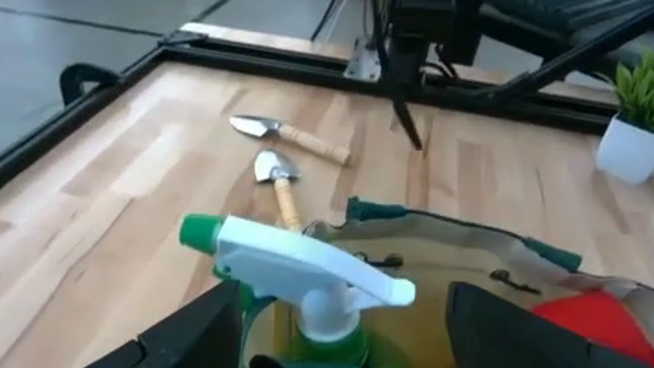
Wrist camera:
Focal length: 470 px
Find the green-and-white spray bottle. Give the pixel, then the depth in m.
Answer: <300, 265>, 0.18m
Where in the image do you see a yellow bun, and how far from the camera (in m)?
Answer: I can't tell, because I don't see any yellow bun.
